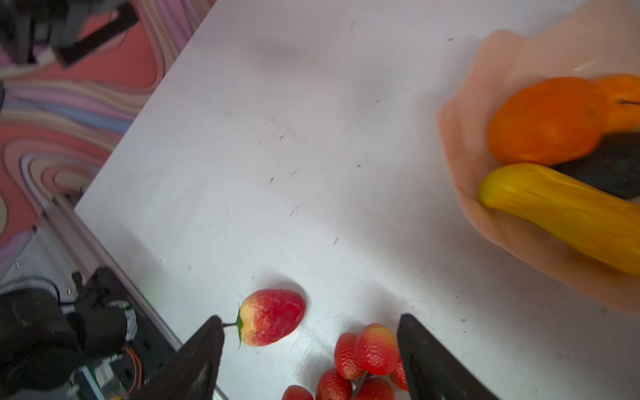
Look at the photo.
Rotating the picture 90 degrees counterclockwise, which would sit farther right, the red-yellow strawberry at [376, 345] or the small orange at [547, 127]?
the red-yellow strawberry
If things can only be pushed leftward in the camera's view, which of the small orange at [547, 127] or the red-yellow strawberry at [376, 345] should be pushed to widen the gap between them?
the red-yellow strawberry
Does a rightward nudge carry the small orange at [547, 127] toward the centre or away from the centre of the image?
away from the centre
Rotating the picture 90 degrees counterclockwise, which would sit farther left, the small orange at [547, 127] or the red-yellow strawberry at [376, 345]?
the small orange
